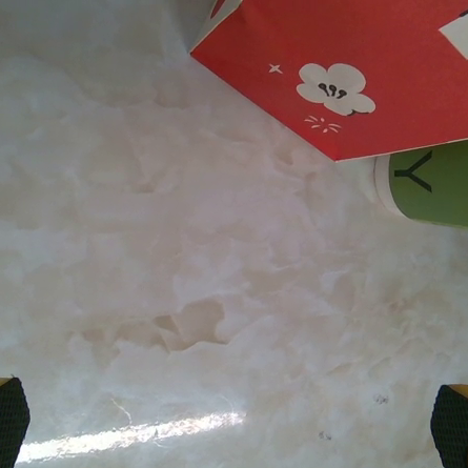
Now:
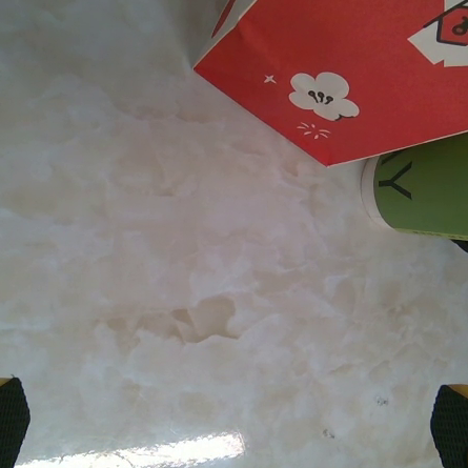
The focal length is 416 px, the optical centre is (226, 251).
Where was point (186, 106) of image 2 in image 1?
[165, 90]
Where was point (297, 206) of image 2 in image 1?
[291, 198]
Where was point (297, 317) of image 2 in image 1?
[291, 317]
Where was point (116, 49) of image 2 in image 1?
[81, 25]
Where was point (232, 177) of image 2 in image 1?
[219, 168]
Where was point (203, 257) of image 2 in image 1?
[187, 258]
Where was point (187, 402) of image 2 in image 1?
[173, 412]
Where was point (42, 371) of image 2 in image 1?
hidden
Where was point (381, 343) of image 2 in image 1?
[381, 340]
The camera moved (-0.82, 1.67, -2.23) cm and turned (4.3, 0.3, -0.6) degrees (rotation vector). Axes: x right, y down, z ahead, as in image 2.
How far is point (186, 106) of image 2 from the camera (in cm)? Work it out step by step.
Match in image 1: (165, 90)
Lens distortion: small
With the camera's turn undone = (165, 90) rotated by (-4.3, -0.3, 0.6) degrees = (166, 124)
Disparity in x = 166 - 186 = -20 px
Pixels from centre = 166 - 226 = -60 px
Depth = (focal length * move right - pixels from centre * move ahead) / disparity = (416 * (-0.82) - (-60) * (-2.23)) / (-20) = (-341.12 - 133.8) / (-20) = -474.92 / (-20) = 23.7 cm
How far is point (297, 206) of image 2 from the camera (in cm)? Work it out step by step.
Match in image 1: (291, 198)
Lens distortion: small
With the camera's turn undone = (291, 198) rotated by (-4.3, -0.3, 0.6) degrees = (289, 230)
Disparity in y = 230 - 206 = 24 px
Pixels from centre = 230 - 251 = -21 px
Depth = (focal length * move down - pixels from centre * move ahead) / disparity = (416 * 1.67 - (-21) * (-2.23)) / 24 = (694.72 - 46.83) / 24 = 647.89 / 24 = 27.0 cm
